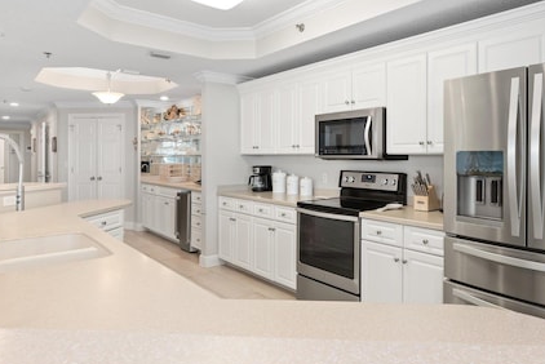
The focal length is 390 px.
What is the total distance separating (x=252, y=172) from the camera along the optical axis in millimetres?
4998

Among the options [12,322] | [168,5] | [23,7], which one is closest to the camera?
[12,322]

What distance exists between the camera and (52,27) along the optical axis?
10.0ft

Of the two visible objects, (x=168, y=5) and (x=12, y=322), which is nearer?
(x=12, y=322)

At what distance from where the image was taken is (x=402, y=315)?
0.90 m

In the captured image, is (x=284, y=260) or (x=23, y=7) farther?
(x=284, y=260)

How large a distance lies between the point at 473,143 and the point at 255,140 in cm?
292

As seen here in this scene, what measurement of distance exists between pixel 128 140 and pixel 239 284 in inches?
175

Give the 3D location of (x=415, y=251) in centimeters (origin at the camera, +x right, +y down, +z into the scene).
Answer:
(96, 46, 256)

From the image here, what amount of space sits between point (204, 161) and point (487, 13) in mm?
3297

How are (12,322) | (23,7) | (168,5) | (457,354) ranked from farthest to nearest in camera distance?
(168,5) → (23,7) → (12,322) → (457,354)

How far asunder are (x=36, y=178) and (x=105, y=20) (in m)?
8.14

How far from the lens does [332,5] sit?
2942 millimetres

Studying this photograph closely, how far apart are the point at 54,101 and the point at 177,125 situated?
86.3 inches

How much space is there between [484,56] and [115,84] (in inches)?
214

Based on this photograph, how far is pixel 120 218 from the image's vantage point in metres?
3.63

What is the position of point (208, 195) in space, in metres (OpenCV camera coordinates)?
(-0.73, 0.15, 4.77)

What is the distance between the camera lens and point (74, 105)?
7417mm

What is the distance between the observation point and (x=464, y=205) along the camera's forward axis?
2.12 m

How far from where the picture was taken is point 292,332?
2.71 feet

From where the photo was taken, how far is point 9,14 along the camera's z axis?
9.20 feet

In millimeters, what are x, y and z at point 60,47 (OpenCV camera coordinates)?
(-1817, -1176, 3566)

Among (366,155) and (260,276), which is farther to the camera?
(260,276)
